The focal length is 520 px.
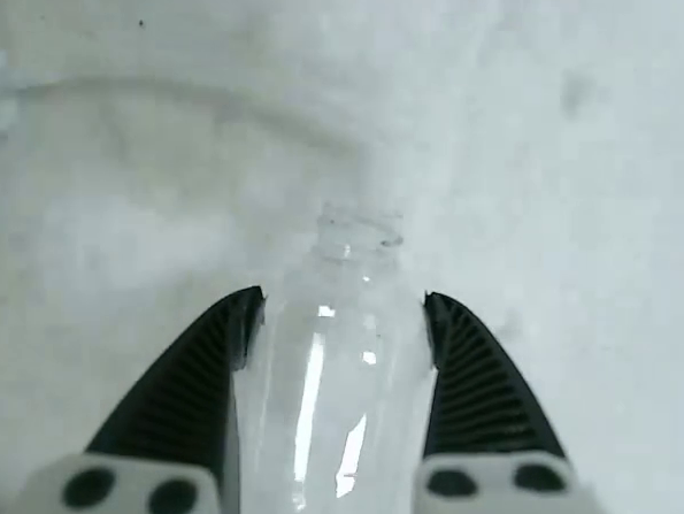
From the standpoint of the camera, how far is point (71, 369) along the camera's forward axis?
0.560 ft

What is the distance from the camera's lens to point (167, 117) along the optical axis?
14.2 centimetres

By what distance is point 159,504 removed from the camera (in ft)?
0.237

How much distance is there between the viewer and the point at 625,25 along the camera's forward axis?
134mm

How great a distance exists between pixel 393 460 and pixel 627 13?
15.6 centimetres

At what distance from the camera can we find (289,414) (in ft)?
0.574

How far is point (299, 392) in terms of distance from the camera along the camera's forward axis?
172 millimetres

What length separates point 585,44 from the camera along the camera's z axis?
136 millimetres

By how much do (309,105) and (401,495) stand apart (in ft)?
0.468

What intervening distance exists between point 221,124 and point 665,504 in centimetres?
21.9

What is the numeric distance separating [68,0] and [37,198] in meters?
0.055

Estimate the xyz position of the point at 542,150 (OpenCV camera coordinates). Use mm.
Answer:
(57, -30, 146)

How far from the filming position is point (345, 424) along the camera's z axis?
0.581 ft

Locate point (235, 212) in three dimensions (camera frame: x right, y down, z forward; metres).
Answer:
(-0.031, -0.013, 0.152)
